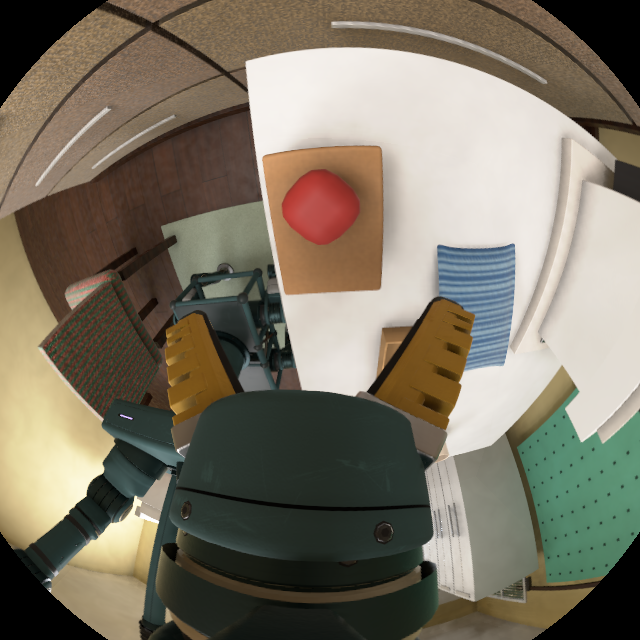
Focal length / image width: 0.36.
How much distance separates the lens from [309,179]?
0.126 metres

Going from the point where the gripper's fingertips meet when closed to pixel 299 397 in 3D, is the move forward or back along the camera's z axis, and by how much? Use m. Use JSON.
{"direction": "back", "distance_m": 0.074}

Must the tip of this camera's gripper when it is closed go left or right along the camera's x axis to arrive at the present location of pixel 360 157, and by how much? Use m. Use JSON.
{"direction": "right", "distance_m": 0.035}

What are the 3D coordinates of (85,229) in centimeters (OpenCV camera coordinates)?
(-159.3, -61.5, 89.8)

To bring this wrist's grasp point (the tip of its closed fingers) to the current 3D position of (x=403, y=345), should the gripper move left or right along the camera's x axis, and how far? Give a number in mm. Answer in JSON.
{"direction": "right", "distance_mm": 33}

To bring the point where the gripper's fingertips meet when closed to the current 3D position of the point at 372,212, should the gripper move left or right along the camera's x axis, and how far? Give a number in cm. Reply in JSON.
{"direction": "right", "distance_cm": 4.7}

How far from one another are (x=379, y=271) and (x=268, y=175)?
5.30 inches

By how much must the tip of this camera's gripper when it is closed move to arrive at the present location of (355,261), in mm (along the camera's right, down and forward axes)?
(35, -58, 91)

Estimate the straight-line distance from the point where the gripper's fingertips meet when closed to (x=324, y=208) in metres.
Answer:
0.074

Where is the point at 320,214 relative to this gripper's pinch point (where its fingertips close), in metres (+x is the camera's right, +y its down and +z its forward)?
(0.003, -0.069, 0.016)

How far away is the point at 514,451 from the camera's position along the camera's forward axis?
4.892 feet

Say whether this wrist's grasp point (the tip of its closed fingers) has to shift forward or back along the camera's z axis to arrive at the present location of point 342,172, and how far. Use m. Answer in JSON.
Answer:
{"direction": "forward", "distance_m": 0.043}

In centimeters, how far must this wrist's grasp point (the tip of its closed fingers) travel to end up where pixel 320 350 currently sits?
29.2

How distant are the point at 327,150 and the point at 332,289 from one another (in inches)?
5.17

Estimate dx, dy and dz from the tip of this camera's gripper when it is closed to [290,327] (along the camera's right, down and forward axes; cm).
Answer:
(-4.6, 0.9, 25.8)

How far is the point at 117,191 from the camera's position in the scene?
79.7 cm

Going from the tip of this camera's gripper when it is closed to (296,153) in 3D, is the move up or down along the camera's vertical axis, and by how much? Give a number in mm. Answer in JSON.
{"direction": "up", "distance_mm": 138}

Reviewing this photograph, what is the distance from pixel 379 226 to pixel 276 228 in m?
0.091

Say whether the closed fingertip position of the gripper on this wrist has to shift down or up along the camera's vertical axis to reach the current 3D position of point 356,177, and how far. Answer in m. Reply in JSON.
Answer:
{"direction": "up", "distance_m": 0.120}

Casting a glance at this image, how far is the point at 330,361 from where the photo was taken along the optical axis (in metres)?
0.422
